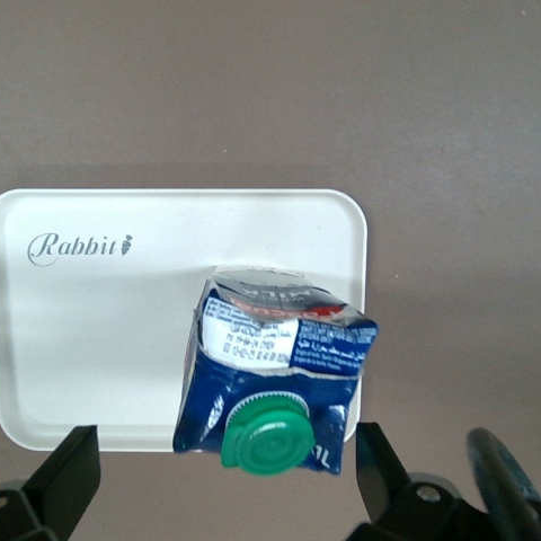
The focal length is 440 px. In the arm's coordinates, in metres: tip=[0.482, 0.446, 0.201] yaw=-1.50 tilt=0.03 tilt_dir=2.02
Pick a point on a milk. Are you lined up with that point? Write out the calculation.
Milk: at (276, 361)
Going straight down, the gripper lands at: (227, 431)
Gap right in the picture ≈ 0.018 m
Gap up in the picture ≈ 0.029 m
Picture right, in the arm's axes = (cos(yaw), sin(yaw)) = (cos(-1.50), sin(-1.50)) = (0.071, -0.997)
Picture up, in the arm's axes = (-sin(yaw), cos(yaw)) = (0.997, 0.071)
Move = gap right × picture right + gap up × picture up = 0.018 × (0.071, -0.997) + 0.029 × (0.997, 0.071) = (0.030, -0.016) m
Target = tip + move = (0.482, 0.446) + (0.030, -0.016) = (0.512, 0.430) m
Length of the move = √(0.030² + (-0.016)²) = 0.034 m
Lined up (within 0.02 m)? 0.034 ≥ 0.02, so no
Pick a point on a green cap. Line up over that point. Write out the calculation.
Green cap: at (265, 437)
Going straight down, the gripper lands at: (227, 431)
Gap right in the picture ≈ 0.014 m
Gap up in the picture ≈ 0.003 m
Picture right, in the arm's axes = (cos(yaw), sin(yaw)) = (cos(-1.50), sin(-1.50)) = (0.071, -0.997)
Picture up, in the arm's axes = (-sin(yaw), cos(yaw)) = (0.997, 0.071)
Move = gap right × picture right + gap up × picture up = 0.014 × (0.071, -0.997) + 0.003 × (0.997, 0.071) = (0.004, -0.014) m
Target = tip + move = (0.482, 0.446) + (0.004, -0.014) = (0.486, 0.432) m
Length of the move = √(0.004² + (-0.014)²) = 0.015 m
Lined up before moving (within 0.02 m)? 0.015 < 0.02, so yes
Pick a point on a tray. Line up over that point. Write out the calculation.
Tray: at (97, 327)
Going straight down, the gripper lands at: (227, 431)
Gap right in the picture ≈ -0.123 m
Gap up in the picture ≈ -0.009 m (measured parallel to the ground, though from here the point appears above the landing spot)
Picture right, in the arm's axes = (cos(yaw), sin(yaw)) = (cos(-1.50), sin(-1.50)) = (0.071, -0.997)
Picture up, in the arm's axes = (-sin(yaw), cos(yaw)) = (0.997, 0.071)
Move = gap right × picture right + gap up × picture up = -0.123 × (0.071, -0.997) + (-0.009) × (0.997, 0.071) = (-0.018, 0.122) m
Target = tip + move = (0.482, 0.446) + (-0.018, 0.122) = (0.464, 0.568) m
Length of the move = √((-0.018)² + 0.122²) = 0.123 m
Lined up before moving (within 0.02 m)? 0.123 ≥ 0.02, so no
